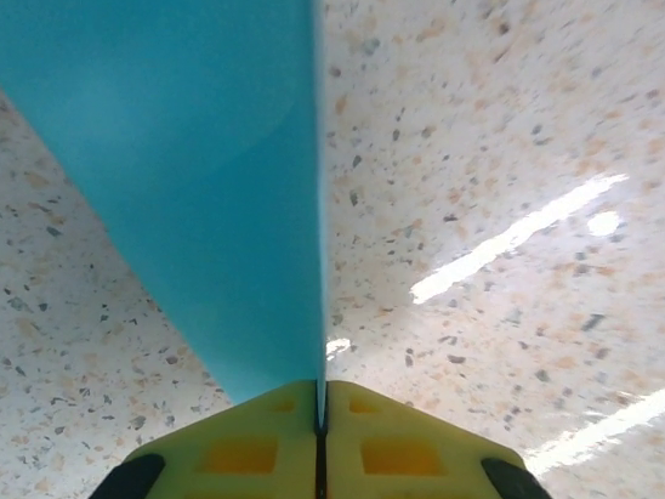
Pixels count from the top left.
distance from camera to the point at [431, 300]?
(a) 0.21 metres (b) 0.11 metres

b

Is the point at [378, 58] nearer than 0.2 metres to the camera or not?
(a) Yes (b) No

a

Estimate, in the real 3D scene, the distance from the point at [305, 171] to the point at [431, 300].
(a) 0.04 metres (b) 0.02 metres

a

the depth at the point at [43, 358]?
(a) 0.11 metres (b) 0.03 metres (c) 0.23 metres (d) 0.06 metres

a

